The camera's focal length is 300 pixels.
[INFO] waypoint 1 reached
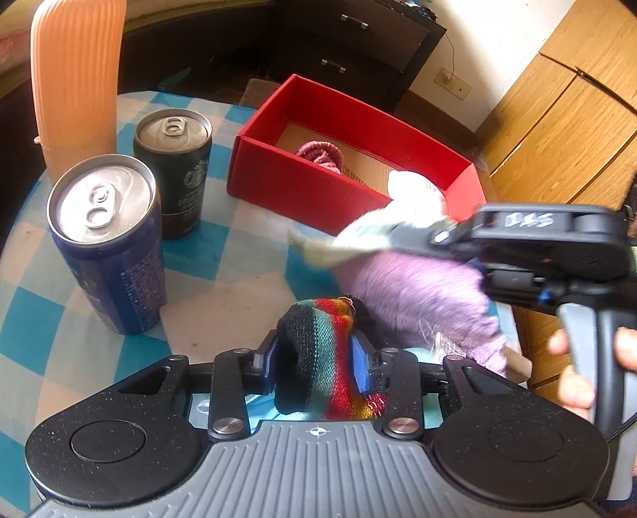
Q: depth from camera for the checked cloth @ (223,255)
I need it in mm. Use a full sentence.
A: Looking through the camera, the checked cloth @ (223,255) is about 238 mm away.
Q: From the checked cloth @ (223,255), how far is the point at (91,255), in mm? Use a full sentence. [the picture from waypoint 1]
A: distance from the checked cloth @ (223,255) to the point at (91,255) is roughly 146 mm
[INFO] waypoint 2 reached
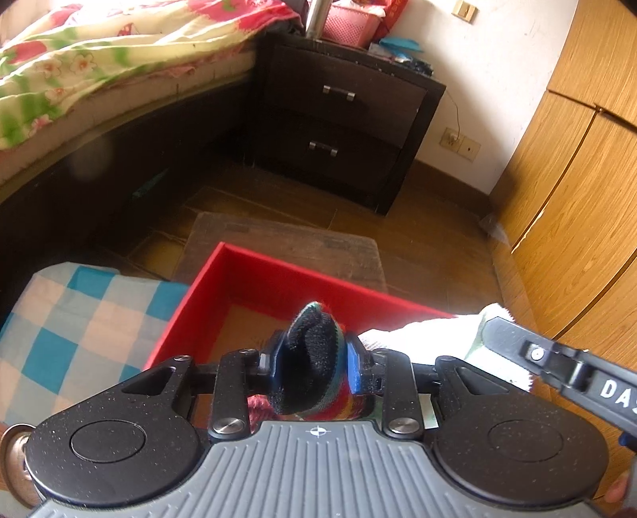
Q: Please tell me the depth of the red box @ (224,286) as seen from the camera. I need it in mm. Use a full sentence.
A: The camera is separated from the red box @ (224,286) by 270 mm.
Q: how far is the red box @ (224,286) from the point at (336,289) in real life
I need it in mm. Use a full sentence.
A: Measured in 3D, the distance from the point at (336,289) to the red box @ (224,286) is 105 mm.
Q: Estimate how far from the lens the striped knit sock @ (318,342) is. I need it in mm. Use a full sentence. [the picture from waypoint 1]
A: The z-distance from the camera to the striped knit sock @ (318,342) is 124 mm.
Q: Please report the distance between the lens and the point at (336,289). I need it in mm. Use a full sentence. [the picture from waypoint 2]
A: The range from the camera to the point at (336,289) is 259 mm.
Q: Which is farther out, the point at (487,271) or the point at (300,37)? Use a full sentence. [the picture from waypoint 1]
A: Between the point at (487,271) and the point at (300,37), the object deeper in the scene is the point at (300,37).
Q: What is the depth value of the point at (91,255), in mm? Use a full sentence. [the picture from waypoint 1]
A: In camera coordinates, the point at (91,255) has a depth of 93 mm.
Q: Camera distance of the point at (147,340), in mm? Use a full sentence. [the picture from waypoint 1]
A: In camera coordinates, the point at (147,340) has a depth of 179 mm.
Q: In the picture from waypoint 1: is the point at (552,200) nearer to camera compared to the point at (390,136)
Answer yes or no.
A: No.
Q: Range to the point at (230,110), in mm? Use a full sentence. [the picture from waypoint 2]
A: The distance from the camera to the point at (230,110) comes out to 738 mm.
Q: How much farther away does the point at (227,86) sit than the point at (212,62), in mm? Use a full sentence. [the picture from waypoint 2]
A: Compared with the point at (212,62), the point at (227,86) is farther from the lens by 119 mm.
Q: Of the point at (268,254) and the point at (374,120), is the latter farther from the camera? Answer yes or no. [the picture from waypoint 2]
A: Yes.
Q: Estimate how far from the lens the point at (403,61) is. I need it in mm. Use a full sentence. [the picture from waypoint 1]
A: The point at (403,61) lies at roughly 777 mm from the camera.
